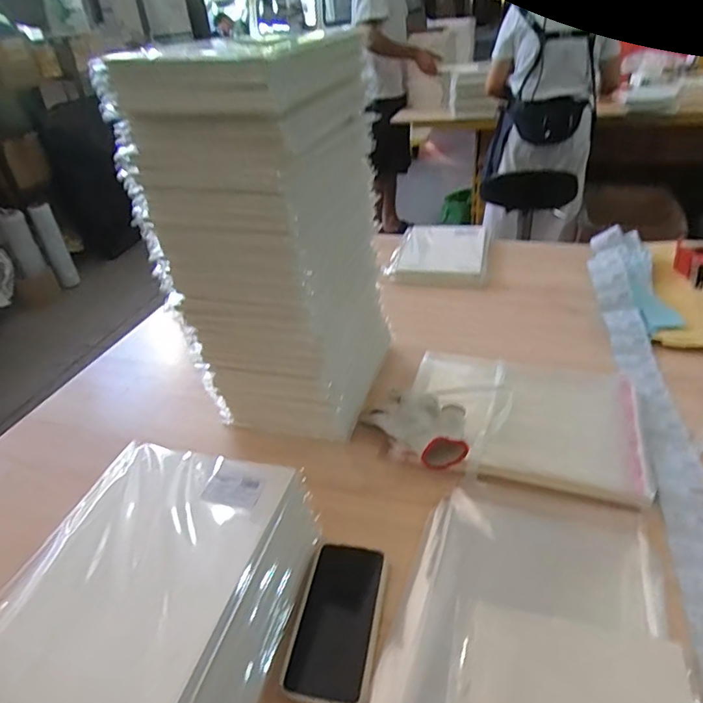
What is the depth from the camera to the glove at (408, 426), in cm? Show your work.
Edge pixels: (364, 412), (464, 459)
Actual span across the view ≈ 15.7 cm
Apparent span = √((464 − 364)² + (459 − 412)²) = 110 px
Focal length ≈ 520 px
Depth = focal length × actual span ÷ apparent span = 520 × 15.7 ÷ 110 = 74.2 cm
